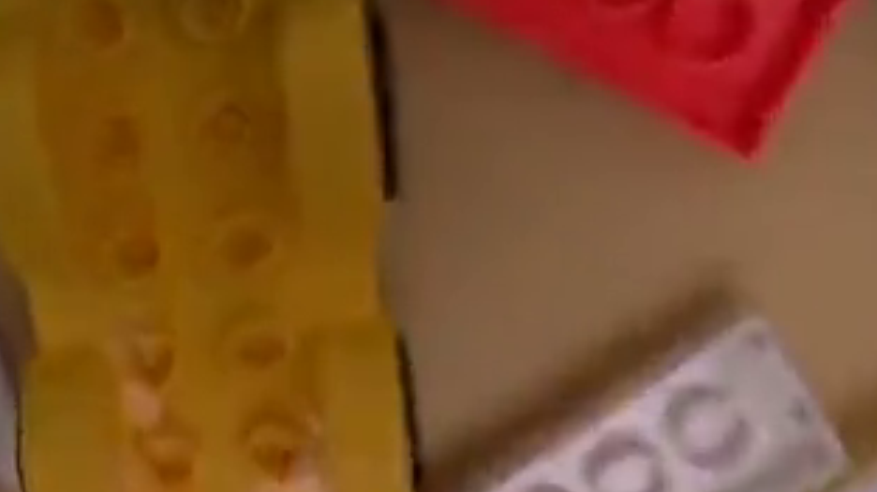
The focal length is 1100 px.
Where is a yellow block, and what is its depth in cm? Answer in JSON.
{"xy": [164, 119], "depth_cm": 15.0}
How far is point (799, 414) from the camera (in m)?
0.179
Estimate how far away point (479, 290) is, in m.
0.182
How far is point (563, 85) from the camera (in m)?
0.173
